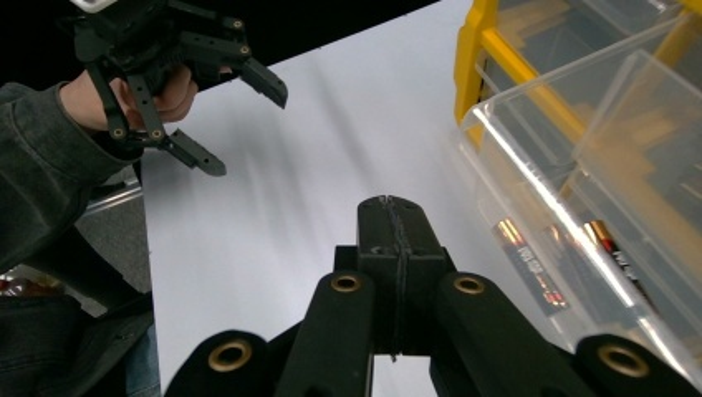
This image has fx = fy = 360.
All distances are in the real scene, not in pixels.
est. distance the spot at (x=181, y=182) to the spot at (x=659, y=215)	16 inches
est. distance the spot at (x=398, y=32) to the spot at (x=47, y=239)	18 inches
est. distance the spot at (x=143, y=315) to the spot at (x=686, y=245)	19 inches
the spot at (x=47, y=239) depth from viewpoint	13 inches
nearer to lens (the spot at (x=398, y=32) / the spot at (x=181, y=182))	the spot at (x=181, y=182)
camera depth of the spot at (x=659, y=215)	7 inches
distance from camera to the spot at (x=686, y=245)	7 inches
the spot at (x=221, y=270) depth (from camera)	13 inches
